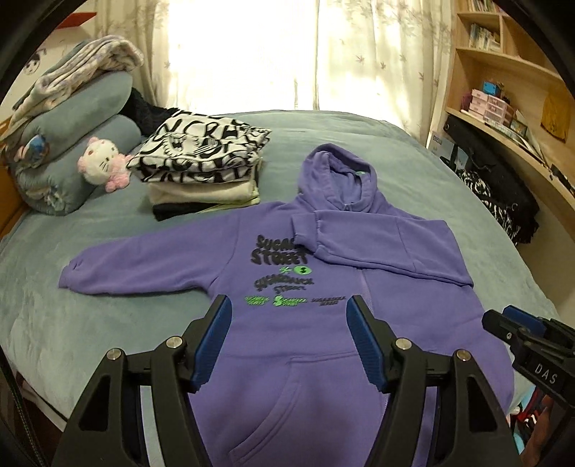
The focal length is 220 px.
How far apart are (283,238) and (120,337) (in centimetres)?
33.9

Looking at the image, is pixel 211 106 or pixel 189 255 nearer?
pixel 189 255

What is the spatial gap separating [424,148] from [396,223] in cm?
76.8

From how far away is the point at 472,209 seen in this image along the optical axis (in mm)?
535

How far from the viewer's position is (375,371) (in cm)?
6.6

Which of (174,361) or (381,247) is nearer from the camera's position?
(174,361)

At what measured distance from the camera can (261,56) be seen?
0.945 metres

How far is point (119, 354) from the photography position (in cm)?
6.1

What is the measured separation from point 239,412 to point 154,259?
0.300 m

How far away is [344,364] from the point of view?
0.230 m

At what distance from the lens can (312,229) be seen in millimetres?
413

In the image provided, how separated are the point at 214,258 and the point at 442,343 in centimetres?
40.2

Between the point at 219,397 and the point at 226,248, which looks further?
the point at 226,248

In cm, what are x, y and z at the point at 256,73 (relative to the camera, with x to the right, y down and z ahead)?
(-17.6, -102.1, 102.2)

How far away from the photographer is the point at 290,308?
1.000 ft

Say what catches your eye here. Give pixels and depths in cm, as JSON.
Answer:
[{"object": "purple hoodie", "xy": [288, 345], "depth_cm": 25.7}]

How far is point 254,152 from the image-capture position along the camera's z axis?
1.561 ft

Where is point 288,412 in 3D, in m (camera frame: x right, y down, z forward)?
(0.003, 0.180, 0.187)
